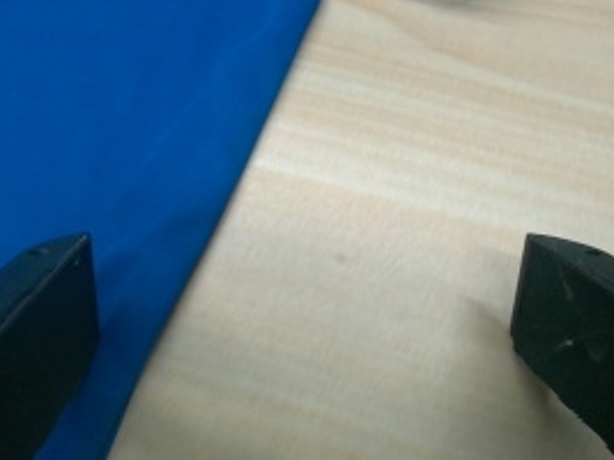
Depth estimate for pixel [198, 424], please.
3.7 in
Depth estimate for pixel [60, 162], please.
4.8 in
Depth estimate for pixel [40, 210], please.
4.6 in
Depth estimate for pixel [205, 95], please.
5.3 in
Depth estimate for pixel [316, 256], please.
4.4 in
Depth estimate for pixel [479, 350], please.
4.1 in
